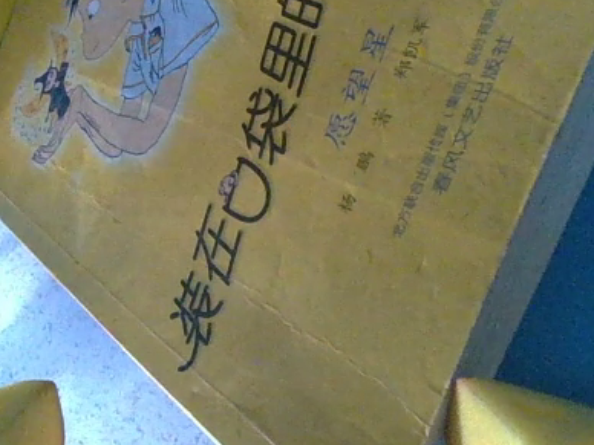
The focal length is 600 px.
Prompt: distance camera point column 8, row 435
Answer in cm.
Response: It's roughly 7.3 cm from the lens.

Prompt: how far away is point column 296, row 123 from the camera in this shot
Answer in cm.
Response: Approximately 12.2 cm.

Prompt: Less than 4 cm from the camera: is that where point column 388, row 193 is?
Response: no

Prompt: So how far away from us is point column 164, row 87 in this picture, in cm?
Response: Approximately 15.2 cm.

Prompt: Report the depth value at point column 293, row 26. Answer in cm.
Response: Approximately 12.7 cm.

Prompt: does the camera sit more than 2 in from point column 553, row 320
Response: yes

